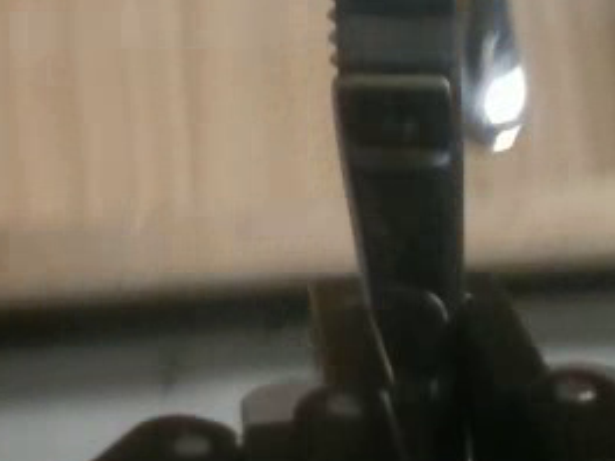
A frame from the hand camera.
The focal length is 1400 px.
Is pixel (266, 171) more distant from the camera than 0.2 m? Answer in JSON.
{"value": true}

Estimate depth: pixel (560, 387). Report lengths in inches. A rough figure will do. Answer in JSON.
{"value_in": 6}

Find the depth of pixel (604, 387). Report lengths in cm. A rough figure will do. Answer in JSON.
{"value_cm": 15}

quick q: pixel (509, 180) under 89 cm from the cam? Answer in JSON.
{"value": true}

